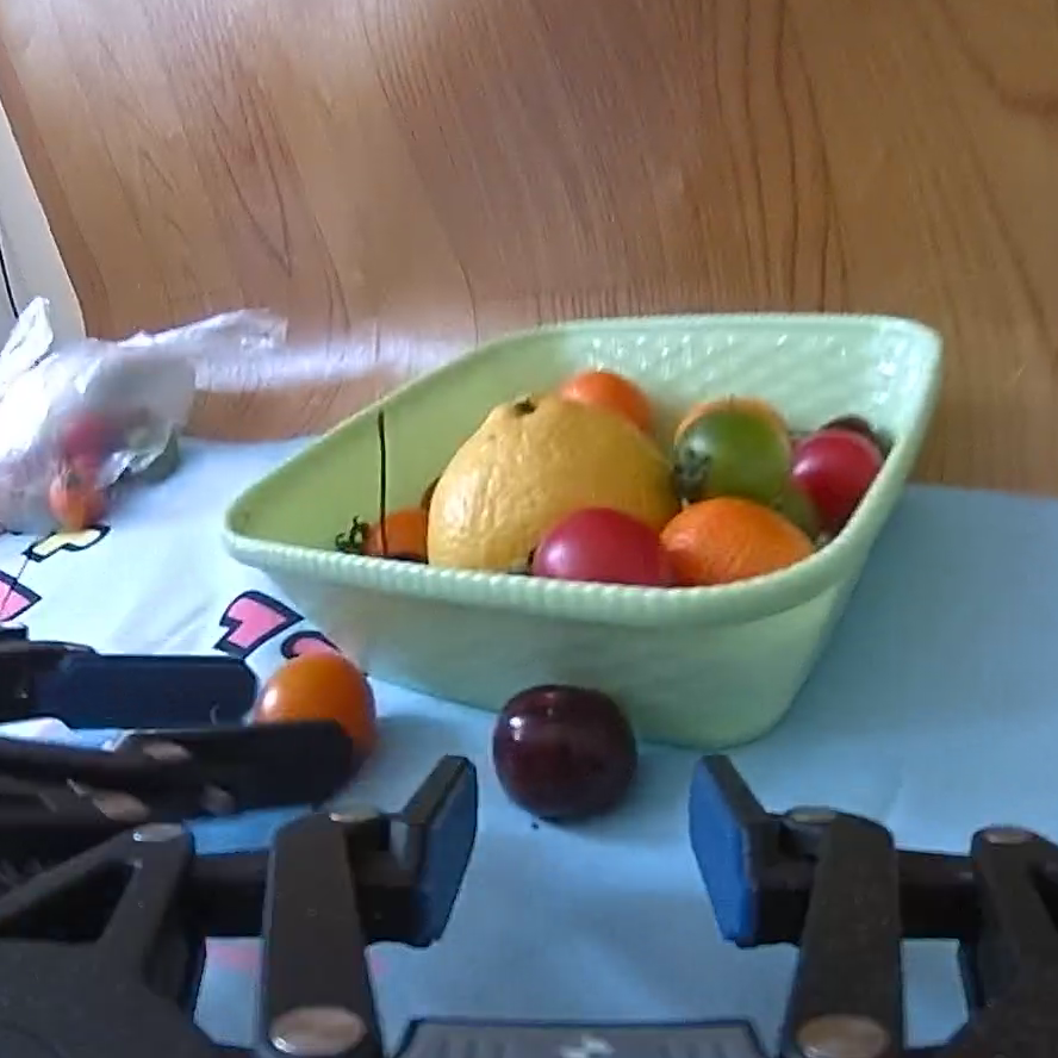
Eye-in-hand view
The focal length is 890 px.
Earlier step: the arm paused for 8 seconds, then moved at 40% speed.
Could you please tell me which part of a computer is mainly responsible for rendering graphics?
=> The graphics processing unit (GPU)
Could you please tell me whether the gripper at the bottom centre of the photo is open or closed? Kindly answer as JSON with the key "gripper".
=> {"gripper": "open"}
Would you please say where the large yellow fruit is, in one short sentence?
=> The large yellow fruit is in the light green container, among smaller fruits.
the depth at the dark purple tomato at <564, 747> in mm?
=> 168mm
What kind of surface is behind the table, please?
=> A wood-grain panel
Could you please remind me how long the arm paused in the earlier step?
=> The arm paused for 8 seconds.
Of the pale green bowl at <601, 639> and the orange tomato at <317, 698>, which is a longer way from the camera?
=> the orange tomato
